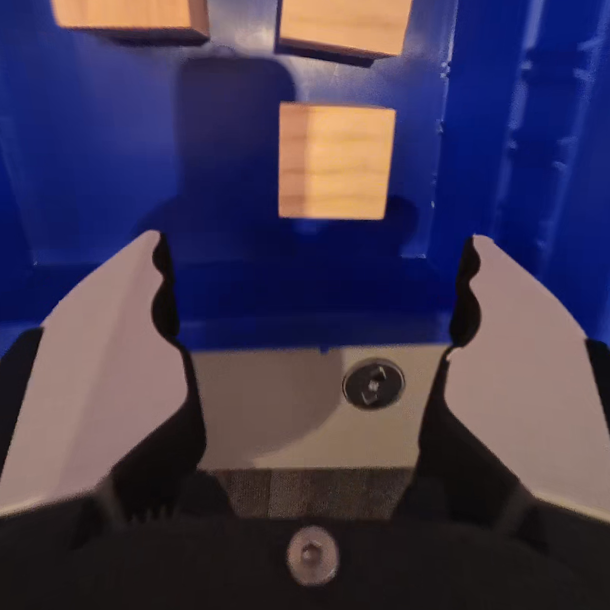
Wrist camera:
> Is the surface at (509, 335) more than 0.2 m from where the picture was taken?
No
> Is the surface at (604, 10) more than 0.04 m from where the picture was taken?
Yes
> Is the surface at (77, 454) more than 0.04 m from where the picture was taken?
Yes
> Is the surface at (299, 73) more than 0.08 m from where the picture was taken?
Yes
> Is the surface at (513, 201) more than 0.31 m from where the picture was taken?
No
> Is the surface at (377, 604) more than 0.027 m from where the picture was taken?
Yes
